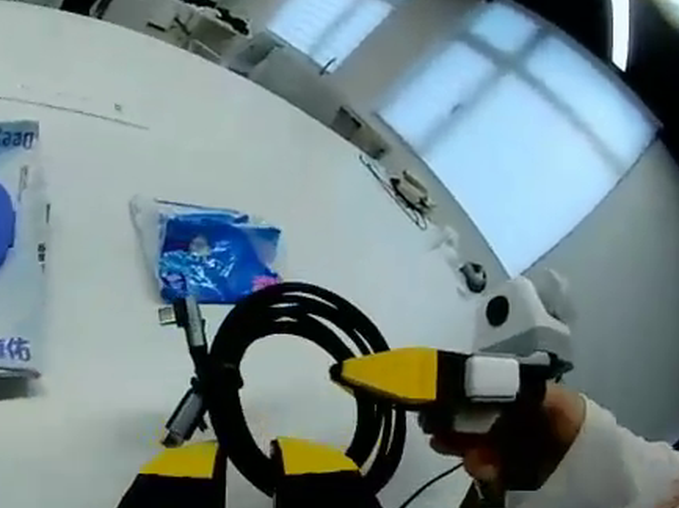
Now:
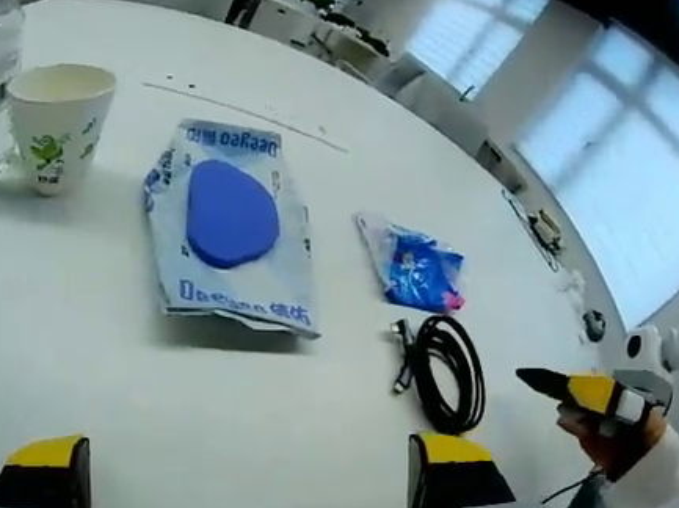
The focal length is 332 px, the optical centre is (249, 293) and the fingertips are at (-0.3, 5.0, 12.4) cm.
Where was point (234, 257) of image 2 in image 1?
out of view
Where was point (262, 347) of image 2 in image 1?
out of view
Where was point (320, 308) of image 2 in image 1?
[53, 332]
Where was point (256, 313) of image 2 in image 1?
out of view
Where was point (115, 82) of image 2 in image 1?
out of view
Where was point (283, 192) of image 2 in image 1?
[29, 190]
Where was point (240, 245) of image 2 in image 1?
out of view
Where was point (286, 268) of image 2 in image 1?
[11, 289]
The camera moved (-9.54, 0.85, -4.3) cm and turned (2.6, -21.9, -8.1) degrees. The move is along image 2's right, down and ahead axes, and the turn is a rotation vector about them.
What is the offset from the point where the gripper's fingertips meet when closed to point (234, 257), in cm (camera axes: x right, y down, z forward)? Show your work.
In image 1: out of view, so can't triangulate
Depth by eye ≈ 22.1 cm
Right of the camera = (x − centre x) × depth ÷ focal length = (234 − 249) × 22.1 ÷ 332 = -1.0 cm
Down from the camera = (y − centre y) × depth ÷ focal length = (257 − 293) × 22.1 ÷ 332 = -2.4 cm
Offset = (right, down, depth) − fingertips = (-1.0, -2.4, 22.1) − (-0.3, 5.0, 12.4) = (-0.7, -7.4, 9.7) cm
Between the fingers? no
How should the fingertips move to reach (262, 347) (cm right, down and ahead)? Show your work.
In image 1: out of view, so can't triangulate
Depth by eye ≈ 20.6 cm
Right of the camera = (x − centre x) × depth ÷ focal length = (262 − 249) × 20.6 ÷ 332 = 0.8 cm
Down from the camera = (y − centre y) × depth ÷ focal length = (347 − 293) × 20.6 ÷ 332 = 3.4 cm
Offset = (right, down, depth) − fingertips = (0.8, 3.4, 20.6) − (-0.3, 5.0, 12.4) = (1.1, -1.6, 8.2) cm
Between the fingers? no
